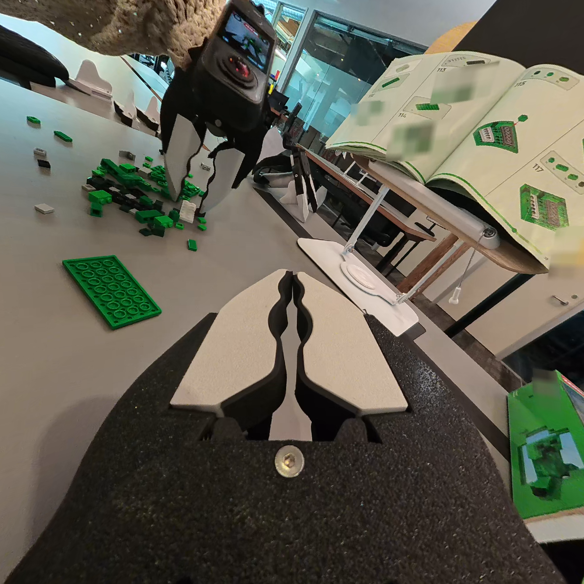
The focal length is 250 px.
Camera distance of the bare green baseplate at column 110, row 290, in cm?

16.9cm

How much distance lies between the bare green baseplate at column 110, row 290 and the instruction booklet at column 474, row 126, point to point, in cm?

43.9cm

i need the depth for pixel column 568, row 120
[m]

0.264m

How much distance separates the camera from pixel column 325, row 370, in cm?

7.3cm

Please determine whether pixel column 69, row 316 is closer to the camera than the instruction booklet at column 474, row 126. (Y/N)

Y

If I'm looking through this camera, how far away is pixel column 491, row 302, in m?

1.204m

